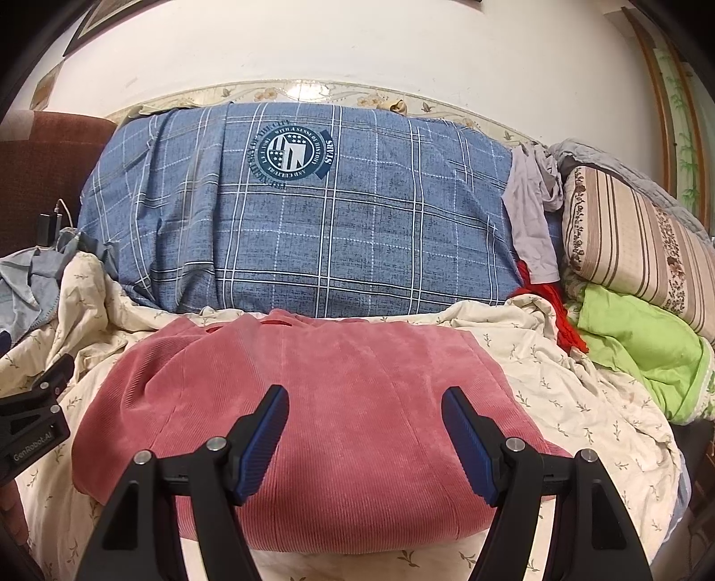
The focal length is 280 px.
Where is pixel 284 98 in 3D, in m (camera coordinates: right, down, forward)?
(-0.219, -0.614, 0.573)

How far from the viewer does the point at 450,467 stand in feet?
0.53

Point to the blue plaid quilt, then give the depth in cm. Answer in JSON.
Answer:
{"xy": [304, 233], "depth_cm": 43.3}

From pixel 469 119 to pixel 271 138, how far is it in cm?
64.1

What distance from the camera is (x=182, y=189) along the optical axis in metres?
0.37

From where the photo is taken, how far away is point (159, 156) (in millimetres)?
362

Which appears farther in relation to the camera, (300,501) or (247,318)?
(247,318)

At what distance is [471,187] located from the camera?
1.544 feet

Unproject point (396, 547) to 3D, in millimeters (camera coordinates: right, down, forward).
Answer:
(20, 136, 117)

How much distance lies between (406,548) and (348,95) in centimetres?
90.6

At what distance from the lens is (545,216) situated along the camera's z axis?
49.8cm

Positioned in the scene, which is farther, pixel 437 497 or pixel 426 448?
pixel 426 448

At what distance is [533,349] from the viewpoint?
396mm

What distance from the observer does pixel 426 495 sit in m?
0.14

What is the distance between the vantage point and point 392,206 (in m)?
0.46

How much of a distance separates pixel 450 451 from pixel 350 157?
47.0cm

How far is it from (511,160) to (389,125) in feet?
0.96

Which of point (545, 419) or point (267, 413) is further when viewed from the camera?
point (545, 419)
